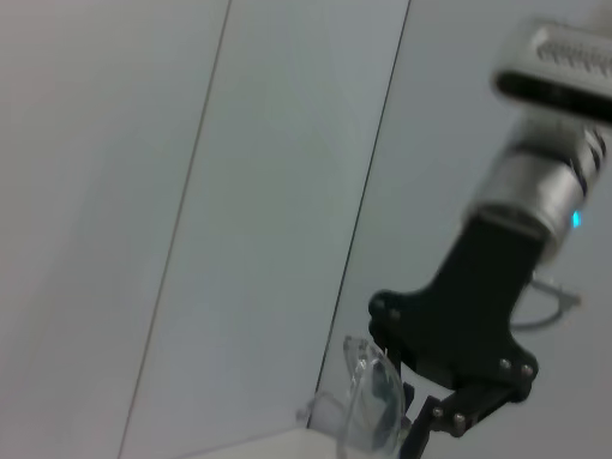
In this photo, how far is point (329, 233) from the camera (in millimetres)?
968

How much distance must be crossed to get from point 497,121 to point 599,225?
18.3 centimetres

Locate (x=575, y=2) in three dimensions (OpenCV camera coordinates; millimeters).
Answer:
(338, -286, 939)

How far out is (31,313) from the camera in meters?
0.535

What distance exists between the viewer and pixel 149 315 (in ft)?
2.161

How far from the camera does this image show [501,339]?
1.318ft

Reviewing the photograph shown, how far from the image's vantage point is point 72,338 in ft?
1.894

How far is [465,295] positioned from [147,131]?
12.38 inches

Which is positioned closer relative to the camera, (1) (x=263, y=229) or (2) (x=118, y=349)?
(2) (x=118, y=349)

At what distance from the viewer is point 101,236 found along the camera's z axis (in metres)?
0.583

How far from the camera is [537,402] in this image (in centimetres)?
90.8

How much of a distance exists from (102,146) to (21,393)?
0.196 m

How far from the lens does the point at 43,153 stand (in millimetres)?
514

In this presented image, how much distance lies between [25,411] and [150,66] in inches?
11.31

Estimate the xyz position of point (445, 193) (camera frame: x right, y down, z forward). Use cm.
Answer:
(18.7, -4.8, 98.8)

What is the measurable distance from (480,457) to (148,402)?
0.454m

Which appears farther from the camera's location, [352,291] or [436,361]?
[352,291]

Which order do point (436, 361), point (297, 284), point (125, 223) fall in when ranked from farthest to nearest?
1. point (297, 284)
2. point (125, 223)
3. point (436, 361)

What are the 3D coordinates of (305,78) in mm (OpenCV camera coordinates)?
(-1, -172, 827)

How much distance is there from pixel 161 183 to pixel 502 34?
1.829ft

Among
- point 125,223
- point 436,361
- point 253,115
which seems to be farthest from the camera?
point 253,115

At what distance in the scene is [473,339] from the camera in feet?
1.327

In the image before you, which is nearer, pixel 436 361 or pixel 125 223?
pixel 436 361
